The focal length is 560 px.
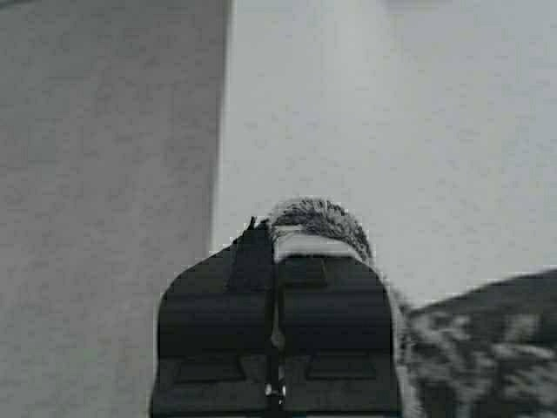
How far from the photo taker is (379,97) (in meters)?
0.430

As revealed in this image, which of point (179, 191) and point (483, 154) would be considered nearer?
point (483, 154)

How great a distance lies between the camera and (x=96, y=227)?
1.766m

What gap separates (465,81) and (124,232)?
1.485m

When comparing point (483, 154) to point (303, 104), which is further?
point (303, 104)

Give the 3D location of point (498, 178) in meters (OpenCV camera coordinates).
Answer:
(0.119, -0.010, 0.332)

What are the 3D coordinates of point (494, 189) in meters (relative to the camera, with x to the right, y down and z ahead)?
(0.114, -0.003, 0.324)

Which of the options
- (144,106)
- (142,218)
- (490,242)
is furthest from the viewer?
(144,106)

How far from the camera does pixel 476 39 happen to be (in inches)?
18.74

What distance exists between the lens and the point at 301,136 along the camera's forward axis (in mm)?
408

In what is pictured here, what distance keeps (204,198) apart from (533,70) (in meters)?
1.445

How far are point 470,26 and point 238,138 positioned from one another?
0.239m

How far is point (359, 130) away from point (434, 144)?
5.7 centimetres

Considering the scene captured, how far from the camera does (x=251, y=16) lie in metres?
0.625

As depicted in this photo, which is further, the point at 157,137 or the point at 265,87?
the point at 157,137

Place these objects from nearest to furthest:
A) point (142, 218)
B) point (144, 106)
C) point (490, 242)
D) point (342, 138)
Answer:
point (490, 242), point (342, 138), point (142, 218), point (144, 106)

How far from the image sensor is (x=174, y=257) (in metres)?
1.616

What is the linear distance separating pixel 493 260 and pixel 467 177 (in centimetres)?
7.0

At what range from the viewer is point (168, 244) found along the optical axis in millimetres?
1659

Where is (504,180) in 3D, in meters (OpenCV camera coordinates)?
(0.122, -0.008, 0.329)

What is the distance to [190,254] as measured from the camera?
5.268ft

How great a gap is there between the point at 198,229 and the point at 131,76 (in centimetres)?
120.2

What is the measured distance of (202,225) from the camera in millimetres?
1685
